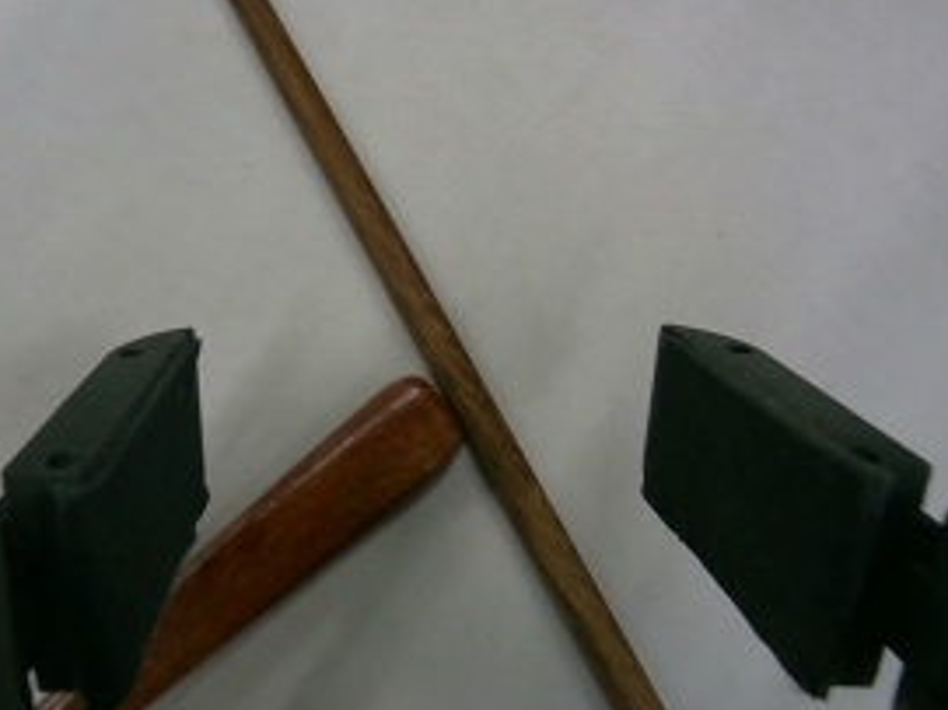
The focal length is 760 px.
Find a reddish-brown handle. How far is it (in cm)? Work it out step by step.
Pixel: (302, 519)
Endpoints: (216, 540), (271, 604)
Span in the image = √((271 − 216)² + (604 − 540)²) = 84 px
Actual span ≈ 1.3 cm
Distance = focal length × actual span / span in the image = 760 × 1.3 / 84 = 11.8 cm
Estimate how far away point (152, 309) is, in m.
0.127
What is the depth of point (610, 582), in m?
0.128
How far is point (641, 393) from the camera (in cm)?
13.3
